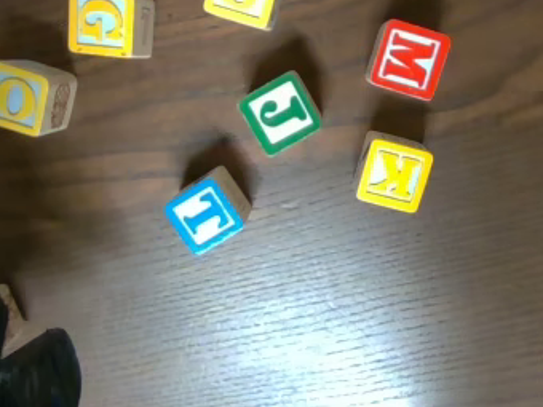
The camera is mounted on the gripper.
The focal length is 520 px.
Question: Estimate the distance between the camera and point column 439, row 313. In centimetres, please.
Answer: 28.9 centimetres

Question: Given 70 centimetres, is point column 267, row 198 nearer the camera than that? True or false?
Answer: true

Question: How far back from the lens is point column 281, row 391, in centimetres?
Answer: 31.2 centimetres

